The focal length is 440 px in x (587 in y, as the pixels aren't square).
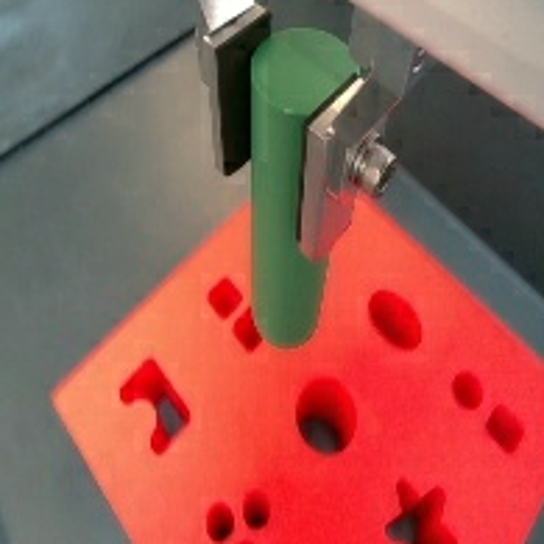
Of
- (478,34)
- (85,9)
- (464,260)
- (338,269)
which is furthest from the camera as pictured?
(85,9)

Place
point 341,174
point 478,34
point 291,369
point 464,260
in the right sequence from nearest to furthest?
point 478,34
point 341,174
point 291,369
point 464,260

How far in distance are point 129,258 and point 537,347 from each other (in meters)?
0.327

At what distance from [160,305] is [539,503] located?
0.781 ft

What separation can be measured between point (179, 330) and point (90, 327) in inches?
3.85

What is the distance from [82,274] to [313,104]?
287 mm

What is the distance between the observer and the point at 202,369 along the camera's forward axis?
0.877 ft

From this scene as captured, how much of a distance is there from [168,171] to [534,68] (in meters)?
0.367

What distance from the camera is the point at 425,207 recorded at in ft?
1.279

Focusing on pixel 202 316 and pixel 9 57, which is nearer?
pixel 202 316

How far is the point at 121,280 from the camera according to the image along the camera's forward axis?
35.1 cm

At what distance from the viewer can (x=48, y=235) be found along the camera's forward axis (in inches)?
14.49

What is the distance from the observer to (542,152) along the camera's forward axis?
12.38 inches

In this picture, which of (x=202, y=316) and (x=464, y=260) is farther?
(x=464, y=260)

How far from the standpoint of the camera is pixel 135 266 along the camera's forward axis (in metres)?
0.357

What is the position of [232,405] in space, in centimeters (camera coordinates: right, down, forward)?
(-2.3, 6.0, 25.9)

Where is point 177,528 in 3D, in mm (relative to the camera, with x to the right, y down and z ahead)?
(-50, 103, 229)

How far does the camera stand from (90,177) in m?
0.397

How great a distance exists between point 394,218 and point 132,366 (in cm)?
24.0

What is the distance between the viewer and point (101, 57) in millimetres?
441

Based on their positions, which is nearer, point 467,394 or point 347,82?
point 347,82

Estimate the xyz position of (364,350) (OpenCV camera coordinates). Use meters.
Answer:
(0.058, 0.037, 0.276)

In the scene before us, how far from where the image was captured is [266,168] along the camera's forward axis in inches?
5.50
